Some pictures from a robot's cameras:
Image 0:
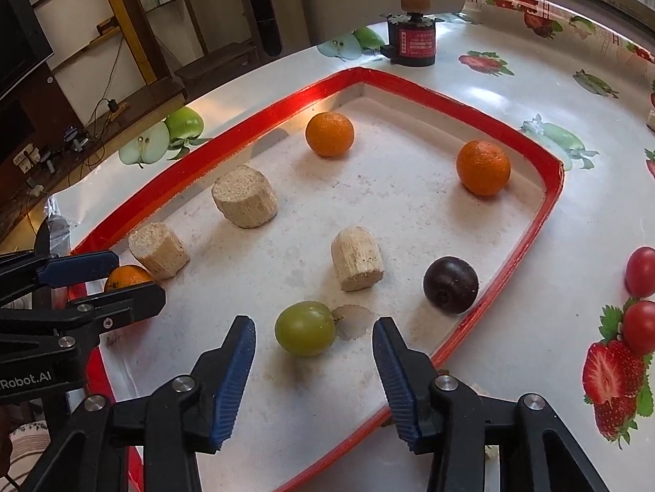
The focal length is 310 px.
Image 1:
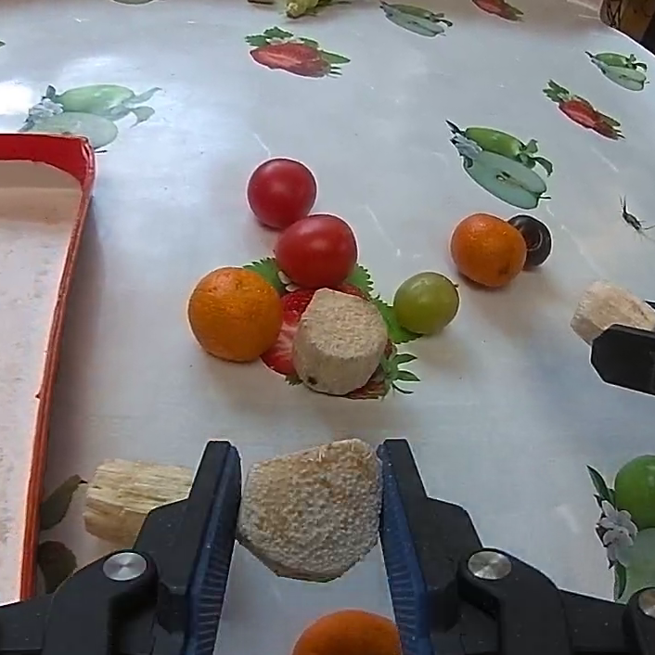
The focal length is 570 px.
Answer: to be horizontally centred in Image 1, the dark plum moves left.
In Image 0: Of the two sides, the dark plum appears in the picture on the right.
